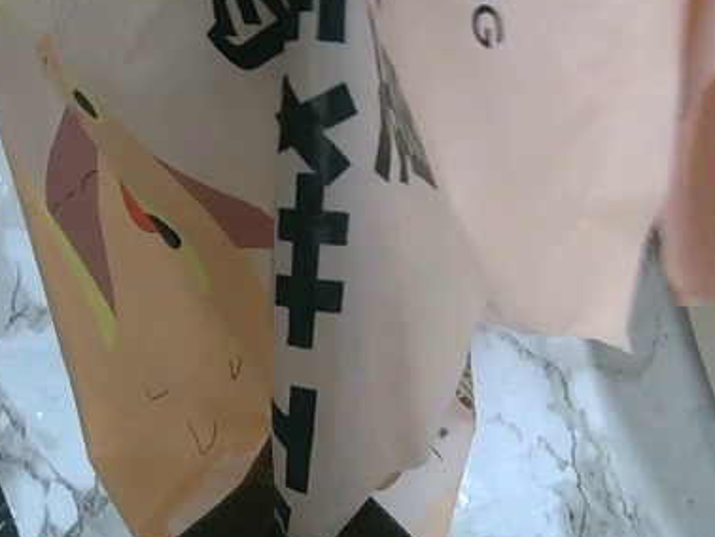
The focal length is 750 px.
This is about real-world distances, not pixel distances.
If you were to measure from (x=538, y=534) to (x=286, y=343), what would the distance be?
8.78 inches

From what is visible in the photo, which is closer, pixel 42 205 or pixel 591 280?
pixel 591 280

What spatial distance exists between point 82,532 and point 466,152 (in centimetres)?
20.0

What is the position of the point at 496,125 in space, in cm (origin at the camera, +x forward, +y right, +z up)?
(12.7, 2.3, 2.4)

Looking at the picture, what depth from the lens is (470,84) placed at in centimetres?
12.4

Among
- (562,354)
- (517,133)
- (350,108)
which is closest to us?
(350,108)

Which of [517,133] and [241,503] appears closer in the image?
[241,503]

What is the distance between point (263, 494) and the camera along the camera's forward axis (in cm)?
10.1

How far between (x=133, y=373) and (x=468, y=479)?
143mm

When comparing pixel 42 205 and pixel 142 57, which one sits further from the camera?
pixel 42 205

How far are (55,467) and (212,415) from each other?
0.393 ft

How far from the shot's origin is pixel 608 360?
10.54 inches

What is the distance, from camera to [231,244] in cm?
11.3

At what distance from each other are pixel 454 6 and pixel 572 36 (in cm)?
2.3

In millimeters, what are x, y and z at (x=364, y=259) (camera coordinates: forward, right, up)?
(76, 1, 1)

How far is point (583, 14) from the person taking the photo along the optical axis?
130mm

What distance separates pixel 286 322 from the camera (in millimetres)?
77

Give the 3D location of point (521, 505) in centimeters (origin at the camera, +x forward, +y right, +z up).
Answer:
(26.6, 6.0, -8.7)

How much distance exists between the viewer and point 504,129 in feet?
0.42

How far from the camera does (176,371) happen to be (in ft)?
0.52

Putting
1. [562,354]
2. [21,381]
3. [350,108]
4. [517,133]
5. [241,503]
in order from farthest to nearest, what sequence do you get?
[562,354] → [21,381] → [517,133] → [241,503] → [350,108]

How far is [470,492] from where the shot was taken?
0.864 ft
